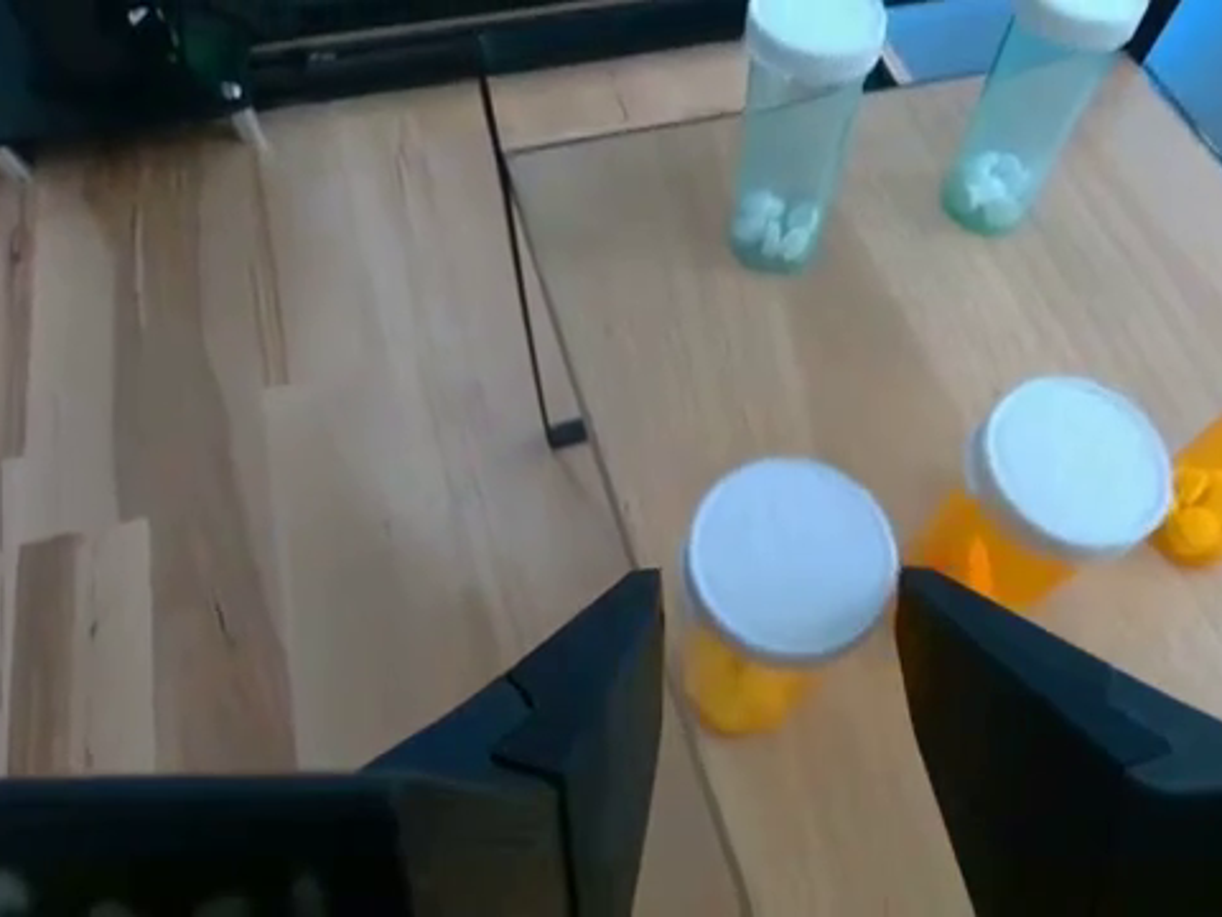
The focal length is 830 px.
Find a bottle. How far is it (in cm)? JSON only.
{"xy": [1065, 39], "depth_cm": 16.8}
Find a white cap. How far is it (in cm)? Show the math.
Position in the image: (793, 551)
Edge pixels: (693, 521), (886, 598)
Size in pixels = √((886 - 693)² + (598 - 521)²) = 208 px
Real size ≈ 2.6 cm
Distance from the camera = focal length · real size / size in pixels = 830 · 2.6 / 208 = 10.4 cm
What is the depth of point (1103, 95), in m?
0.251
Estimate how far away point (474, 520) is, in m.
0.325
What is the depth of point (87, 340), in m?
0.348
